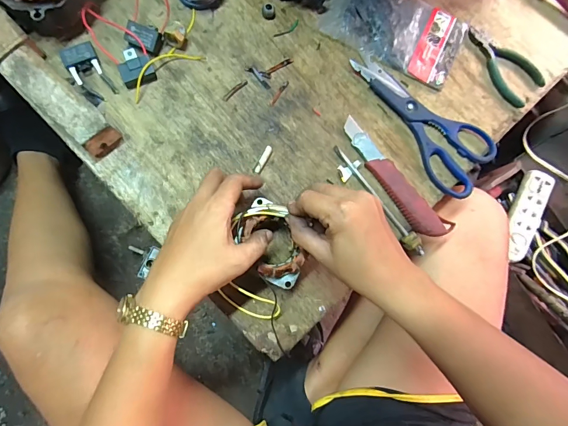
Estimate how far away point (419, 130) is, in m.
0.421
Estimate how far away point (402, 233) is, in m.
0.407
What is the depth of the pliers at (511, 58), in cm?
44.7
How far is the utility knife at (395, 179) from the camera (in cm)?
41.4
